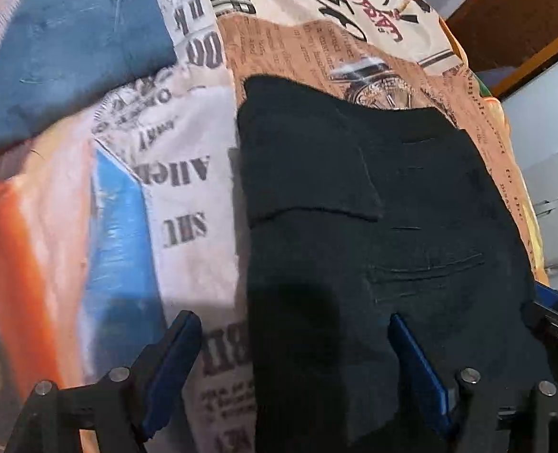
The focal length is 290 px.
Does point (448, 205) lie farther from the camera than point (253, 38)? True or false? false
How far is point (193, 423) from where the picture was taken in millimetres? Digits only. 97
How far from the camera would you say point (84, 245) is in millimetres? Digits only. 141
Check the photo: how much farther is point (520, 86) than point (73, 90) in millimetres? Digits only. 680
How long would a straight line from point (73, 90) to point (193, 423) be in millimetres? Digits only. 249
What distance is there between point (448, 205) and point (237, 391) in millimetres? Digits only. 159
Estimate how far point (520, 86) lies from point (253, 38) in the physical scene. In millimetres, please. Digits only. 1356
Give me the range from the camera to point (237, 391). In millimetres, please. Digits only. 106
